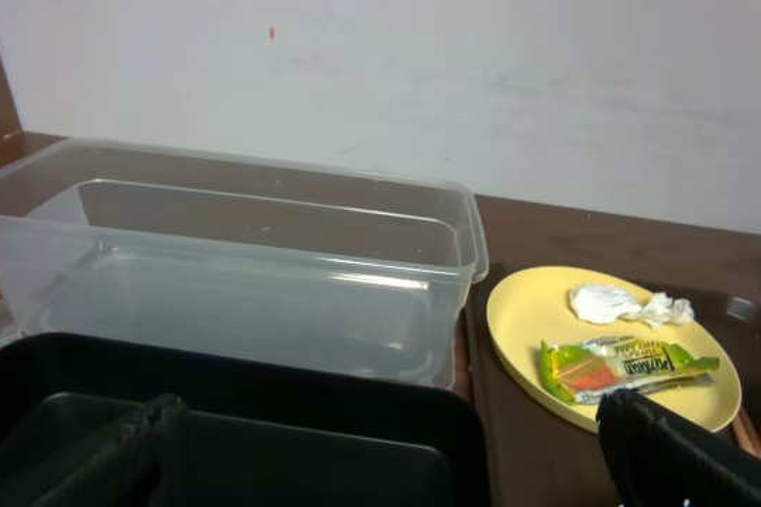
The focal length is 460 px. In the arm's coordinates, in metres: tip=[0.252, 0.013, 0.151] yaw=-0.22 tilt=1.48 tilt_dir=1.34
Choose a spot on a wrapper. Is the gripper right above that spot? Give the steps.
Wrapper: pixel (622, 369)
Going straight down, the gripper lands: below the image
Offset right in the image ≈ 0.195 m
Offset up in the image ≈ 0.184 m
Image right, in the arm's axes = (cos(yaw), sin(yaw)) = (cos(-0.22), sin(-0.22)) = (0.976, -0.218)
Image up, in the arm's axes = (-sin(yaw), cos(yaw)) = (0.218, 0.976)
Move = offset right × image right + offset up × image up = 0.195 × (0.976, -0.218) + 0.184 × (0.218, 0.976) = (0.230, 0.137) m
Goal = tip + move = (0.252, 0.013) + (0.230, 0.137) = (0.482, 0.150) m
Distance to move = √(0.230² + 0.137²) = 0.268 m
Lined up (within 0.02 m)? 0.268 ≥ 0.02, so no
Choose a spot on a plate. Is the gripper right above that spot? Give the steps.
Plate: pixel (530, 317)
Going straight down, the gripper lands: below the image
Offset right in the image ≈ 0.139 m
Offset up in the image ≈ 0.240 m
Image right, in the arm's axes = (cos(yaw), sin(yaw)) = (cos(-0.22), sin(-0.22)) = (0.976, -0.218)
Image up, in the arm's axes = (-sin(yaw), cos(yaw)) = (0.218, 0.976)
Move = offset right × image right + offset up × image up = 0.139 × (0.976, -0.218) + 0.240 × (0.218, 0.976) = (0.188, 0.204) m
Goal = tip + move = (0.252, 0.013) + (0.188, 0.204) = (0.440, 0.217) m
Distance to move = √(0.188² + 0.204²) = 0.277 m
Lined up (within 0.02 m)? 0.277 ≥ 0.02, so no
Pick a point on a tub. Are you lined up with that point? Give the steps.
Tub: pixel (221, 268)
Going straight down, the gripper lands: below the image
Offset right in the image ≈ -0.091 m
Offset up in the image ≈ 0.164 m
Image right, in the arm's axes = (cos(yaw), sin(yaw)) = (cos(-0.22), sin(-0.22)) = (0.976, -0.218)
Image up, in the arm's axes = (-sin(yaw), cos(yaw)) = (0.218, 0.976)
Move = offset right × image right + offset up × image up = -0.091 × (0.976, -0.218) + 0.164 × (0.218, 0.976) = (-0.053, 0.180) m
Goal = tip + move = (0.252, 0.013) + (-0.053, 0.180) = (0.199, 0.193) m
Distance to move = √((-0.053)² + 0.180²) = 0.188 m
Lined up (within 0.02 m)? 0.188 ≥ 0.02, so no
